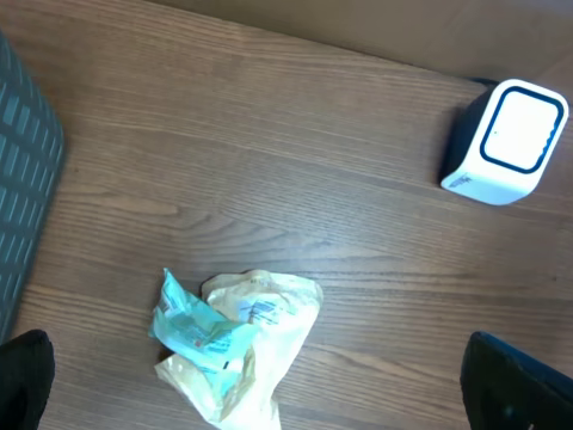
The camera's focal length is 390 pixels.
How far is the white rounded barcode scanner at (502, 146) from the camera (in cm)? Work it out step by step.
Real span ≈ 14.0 cm
Edges: (483, 201), (525, 82)
Span in the image = √((525 - 483)² + (201 - 82)²) = 126 px
Depth = focal length · real span / span in the image = 390 · 14.0 / 126 = 43.3 cm
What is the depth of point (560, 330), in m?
0.472
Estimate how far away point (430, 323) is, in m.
0.462
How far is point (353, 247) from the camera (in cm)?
46.9
